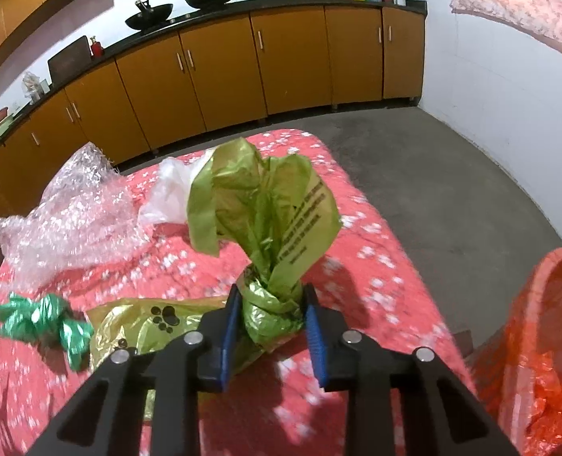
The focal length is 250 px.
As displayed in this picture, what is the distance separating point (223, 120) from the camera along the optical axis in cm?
135.0

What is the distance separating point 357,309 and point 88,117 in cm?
166.2

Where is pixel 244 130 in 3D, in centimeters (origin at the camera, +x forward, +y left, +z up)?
(143.5, 22.1, 60.4)

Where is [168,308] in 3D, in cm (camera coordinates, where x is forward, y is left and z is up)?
(11.3, 5.8, -4.2)

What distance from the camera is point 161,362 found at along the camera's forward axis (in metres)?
0.060

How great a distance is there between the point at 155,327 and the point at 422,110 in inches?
78.63

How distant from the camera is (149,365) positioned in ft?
0.205

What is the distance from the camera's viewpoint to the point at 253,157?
3.40 inches

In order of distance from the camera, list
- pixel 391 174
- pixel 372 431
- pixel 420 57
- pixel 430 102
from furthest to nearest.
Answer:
1. pixel 430 102
2. pixel 420 57
3. pixel 391 174
4. pixel 372 431

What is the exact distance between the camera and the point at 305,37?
3.497 feet

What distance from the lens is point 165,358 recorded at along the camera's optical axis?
0.062 metres

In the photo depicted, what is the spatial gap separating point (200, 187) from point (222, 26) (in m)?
1.366

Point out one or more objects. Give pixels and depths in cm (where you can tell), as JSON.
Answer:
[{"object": "red floral table", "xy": [375, 250], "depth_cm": 15.5}, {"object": "orange basket", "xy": [547, 290]}, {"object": "olive bag", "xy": [262, 226], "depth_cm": 9.2}]

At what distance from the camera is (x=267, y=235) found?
93 mm

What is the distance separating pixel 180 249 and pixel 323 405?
0.146m

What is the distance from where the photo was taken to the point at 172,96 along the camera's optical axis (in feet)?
3.761

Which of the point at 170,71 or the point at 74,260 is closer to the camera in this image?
the point at 74,260

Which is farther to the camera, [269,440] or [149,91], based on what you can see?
[149,91]
